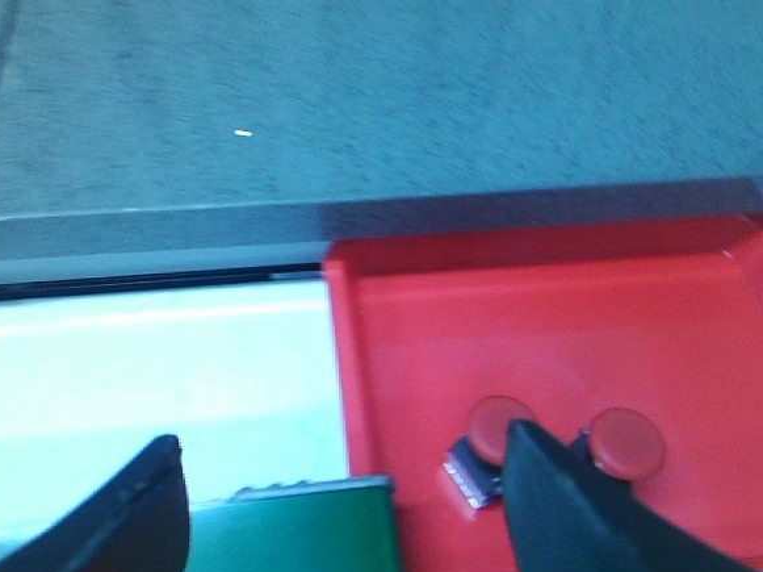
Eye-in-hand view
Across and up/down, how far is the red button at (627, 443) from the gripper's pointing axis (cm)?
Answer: 14.1 right; 11.1 down
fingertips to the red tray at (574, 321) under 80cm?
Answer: yes
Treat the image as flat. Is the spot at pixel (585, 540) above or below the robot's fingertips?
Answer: below
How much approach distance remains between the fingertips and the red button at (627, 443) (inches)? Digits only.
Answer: 7.3
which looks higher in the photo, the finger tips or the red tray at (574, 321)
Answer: the red tray at (574, 321)
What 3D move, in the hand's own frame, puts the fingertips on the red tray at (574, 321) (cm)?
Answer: 16.0 right; 10.2 down; 32.4 forward
